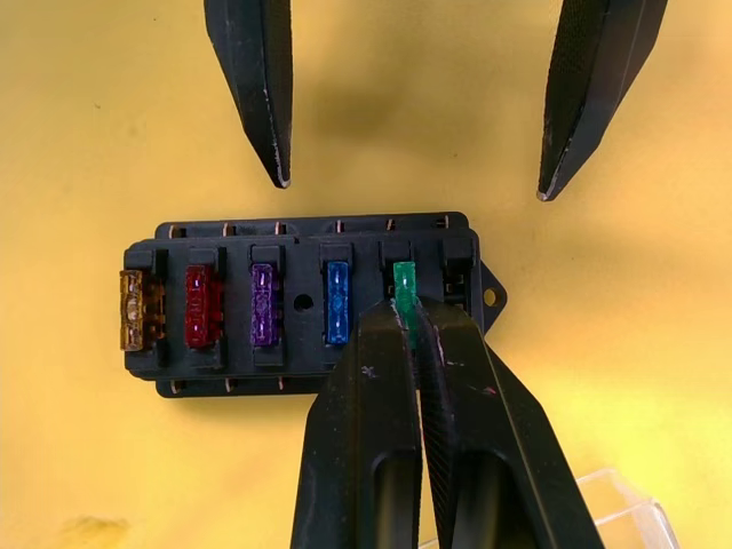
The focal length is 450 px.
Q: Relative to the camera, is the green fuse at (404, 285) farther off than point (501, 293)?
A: No.
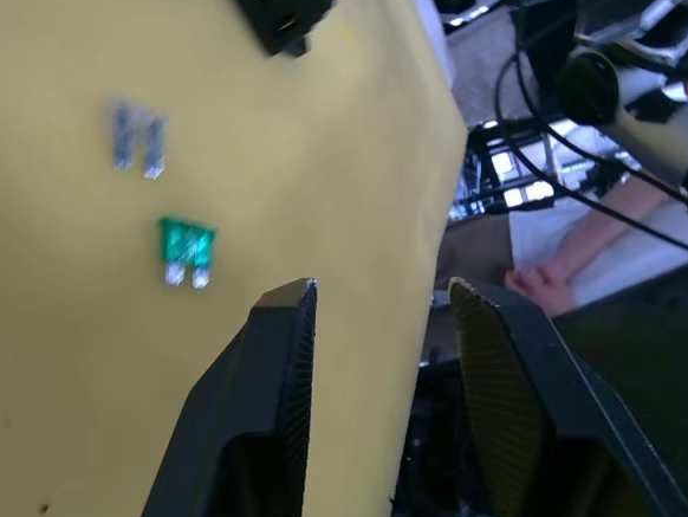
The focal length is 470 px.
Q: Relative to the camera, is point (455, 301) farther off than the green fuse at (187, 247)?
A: No.
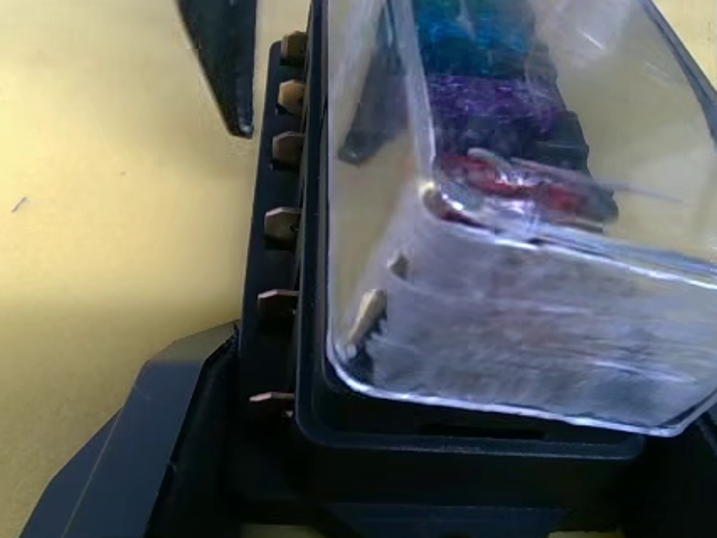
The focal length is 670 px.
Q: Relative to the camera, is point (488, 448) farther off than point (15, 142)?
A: No.
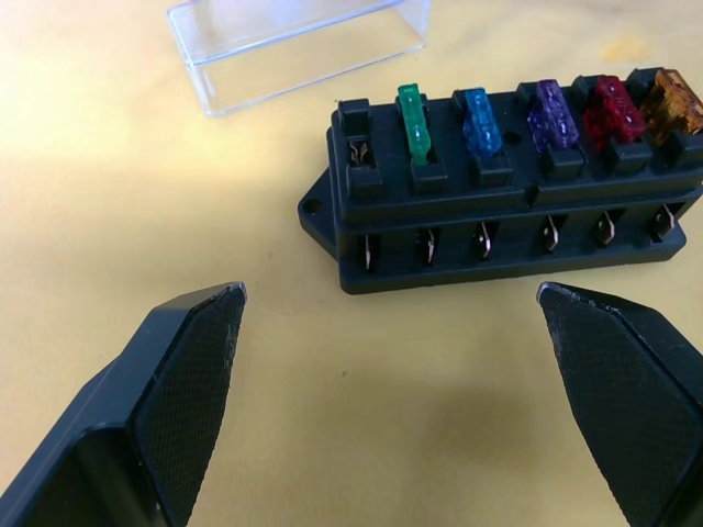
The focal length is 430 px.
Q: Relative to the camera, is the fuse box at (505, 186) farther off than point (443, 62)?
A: No.
